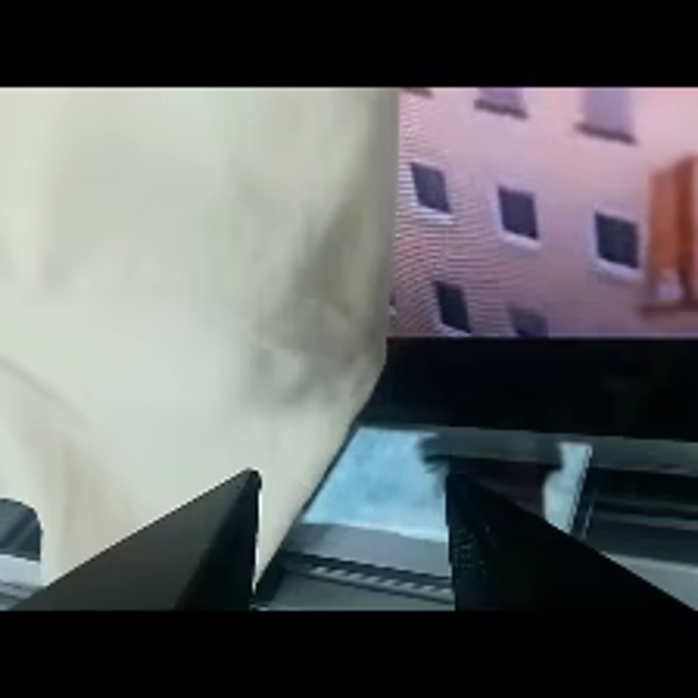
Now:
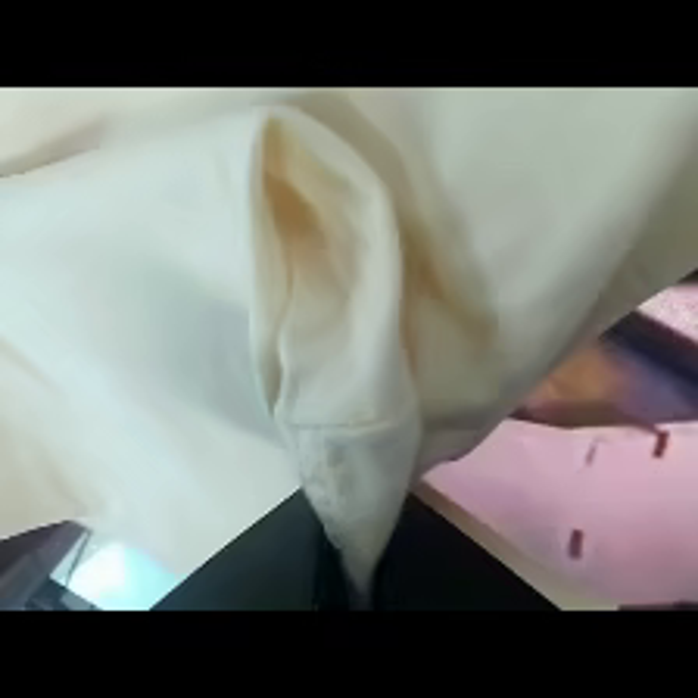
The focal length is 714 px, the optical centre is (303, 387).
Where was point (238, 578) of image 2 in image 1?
on the gripper
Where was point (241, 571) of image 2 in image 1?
on the gripper
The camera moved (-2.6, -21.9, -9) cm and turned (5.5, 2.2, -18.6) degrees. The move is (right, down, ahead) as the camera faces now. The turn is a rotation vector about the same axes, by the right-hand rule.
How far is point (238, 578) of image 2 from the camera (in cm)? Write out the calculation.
Same point in image 1: it moves with the camera, so can't triangulate
Estimated depth ~ 10.9 cm
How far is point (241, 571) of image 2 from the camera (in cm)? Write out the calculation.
Same point in image 1: it moves with the camera, so can't triangulate
Estimated depth ~ 11.1 cm
